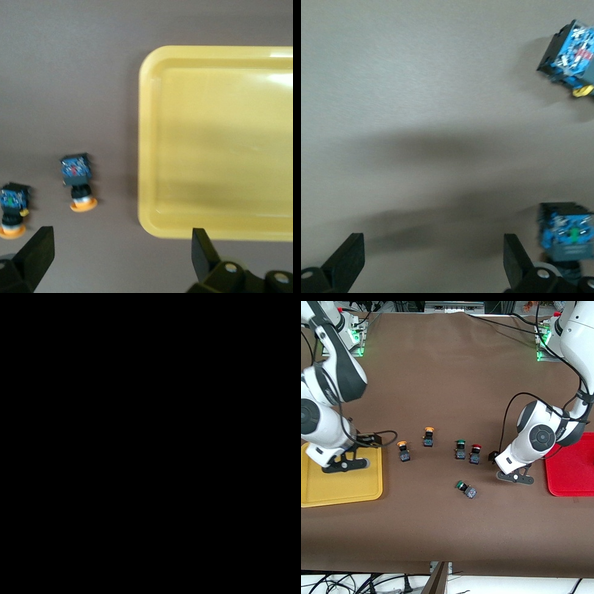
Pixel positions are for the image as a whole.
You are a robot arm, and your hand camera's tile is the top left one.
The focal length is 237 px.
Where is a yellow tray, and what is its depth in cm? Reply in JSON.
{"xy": [237, 140], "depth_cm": 33.4}
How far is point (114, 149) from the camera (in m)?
0.347
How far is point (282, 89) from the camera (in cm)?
31.4
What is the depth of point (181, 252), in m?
0.386
